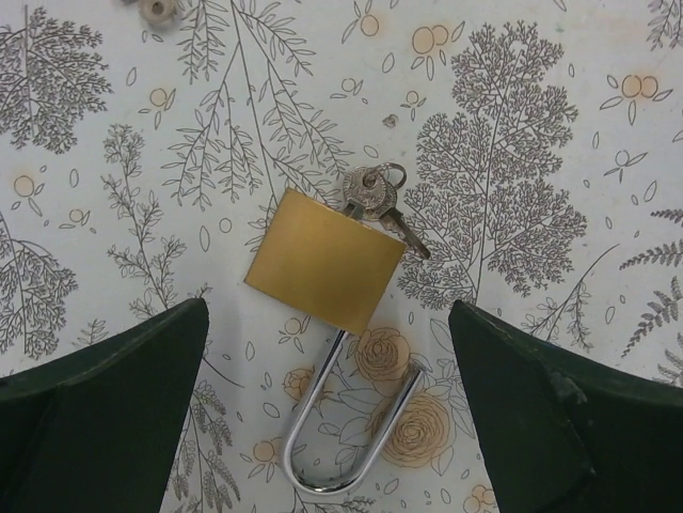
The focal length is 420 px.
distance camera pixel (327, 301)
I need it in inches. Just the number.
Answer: 7.0
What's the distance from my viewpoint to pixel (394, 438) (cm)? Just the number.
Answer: 20.2
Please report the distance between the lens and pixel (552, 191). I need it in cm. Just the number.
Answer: 18.9
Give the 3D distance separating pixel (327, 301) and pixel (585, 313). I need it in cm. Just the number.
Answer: 12.4
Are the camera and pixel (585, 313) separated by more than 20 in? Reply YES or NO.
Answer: NO
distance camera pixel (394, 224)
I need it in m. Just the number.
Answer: 0.188
